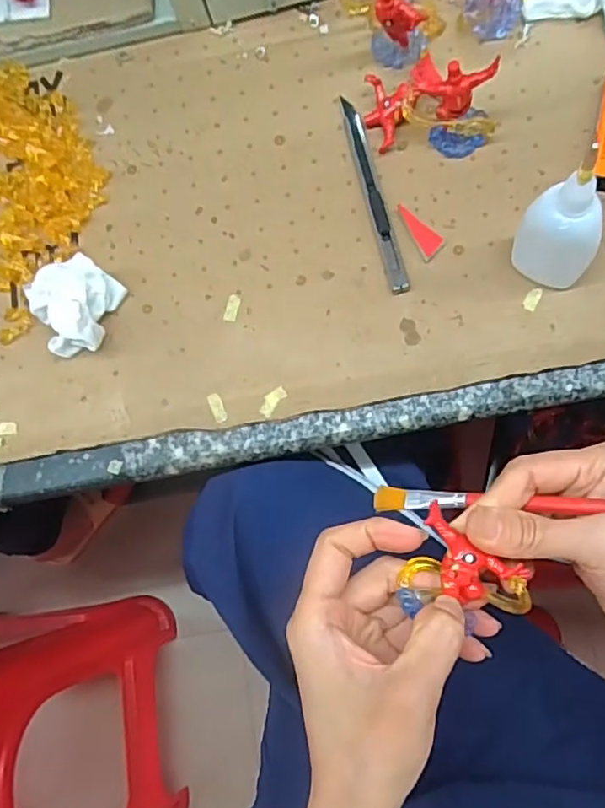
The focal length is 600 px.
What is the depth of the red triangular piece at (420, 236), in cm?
37.4
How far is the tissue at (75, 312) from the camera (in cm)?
37.2
